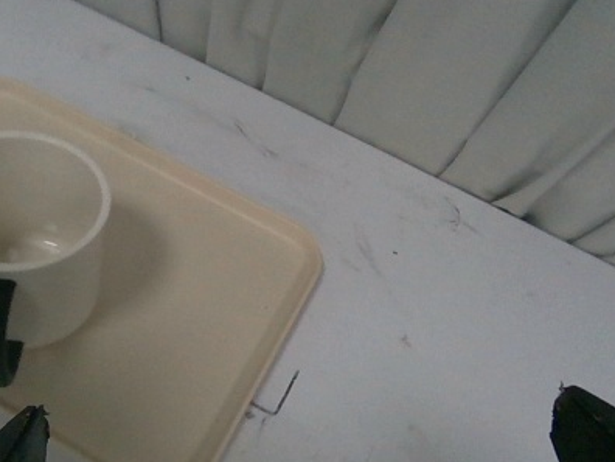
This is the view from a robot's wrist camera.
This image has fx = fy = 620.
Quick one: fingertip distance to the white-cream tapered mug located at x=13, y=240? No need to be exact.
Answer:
337 millimetres
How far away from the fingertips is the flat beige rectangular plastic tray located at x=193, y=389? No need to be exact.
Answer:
272 millimetres
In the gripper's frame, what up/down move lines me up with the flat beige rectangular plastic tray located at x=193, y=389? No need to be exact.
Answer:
down: 175 millimetres
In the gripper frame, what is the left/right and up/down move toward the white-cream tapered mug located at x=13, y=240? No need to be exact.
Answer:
left: 146 millimetres, then down: 114 millimetres
